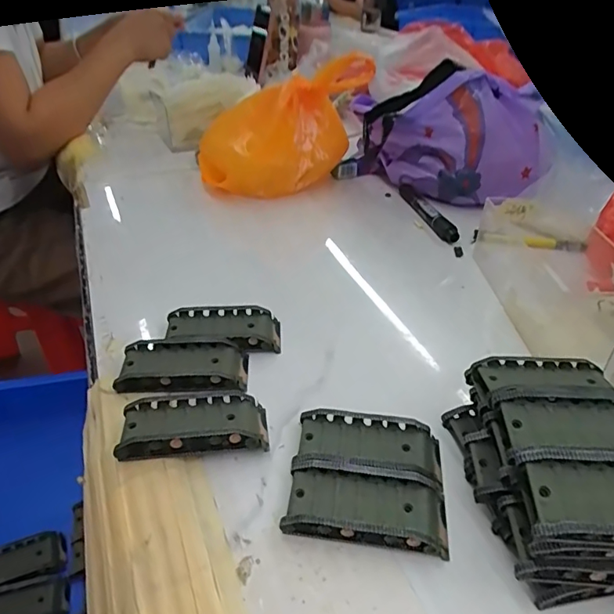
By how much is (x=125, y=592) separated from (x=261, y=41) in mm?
1141

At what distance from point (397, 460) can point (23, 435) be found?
619mm

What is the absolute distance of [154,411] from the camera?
35.0cm

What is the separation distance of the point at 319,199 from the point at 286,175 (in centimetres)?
7.7

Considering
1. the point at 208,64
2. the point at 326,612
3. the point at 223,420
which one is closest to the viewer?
the point at 326,612

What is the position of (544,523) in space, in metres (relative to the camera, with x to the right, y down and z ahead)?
(0.118, 0.107, 0.247)

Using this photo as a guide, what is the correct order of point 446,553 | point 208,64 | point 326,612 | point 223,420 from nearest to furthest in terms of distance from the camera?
point 326,612 → point 446,553 → point 223,420 → point 208,64

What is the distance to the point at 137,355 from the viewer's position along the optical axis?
40.0cm

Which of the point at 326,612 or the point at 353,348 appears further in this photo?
the point at 353,348

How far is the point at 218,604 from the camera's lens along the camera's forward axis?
261 mm

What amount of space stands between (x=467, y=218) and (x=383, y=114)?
6.81 inches

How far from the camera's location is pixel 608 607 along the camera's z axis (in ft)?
0.90

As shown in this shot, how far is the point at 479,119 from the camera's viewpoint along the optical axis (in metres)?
0.60

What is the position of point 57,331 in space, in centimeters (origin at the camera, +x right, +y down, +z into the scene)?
(-69.5, 6.9, 138.7)

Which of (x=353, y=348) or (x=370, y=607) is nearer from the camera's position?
(x=370, y=607)

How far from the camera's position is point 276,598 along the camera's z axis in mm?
269

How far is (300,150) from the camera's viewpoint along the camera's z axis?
621 millimetres

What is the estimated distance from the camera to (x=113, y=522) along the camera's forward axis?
0.30 m

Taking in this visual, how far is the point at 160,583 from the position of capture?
262mm

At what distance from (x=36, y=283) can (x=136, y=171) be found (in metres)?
0.35

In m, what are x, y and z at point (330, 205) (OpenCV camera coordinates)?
(0.032, -0.140, 0.688)

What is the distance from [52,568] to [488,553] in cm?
48.3

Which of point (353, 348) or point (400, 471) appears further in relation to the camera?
point (353, 348)
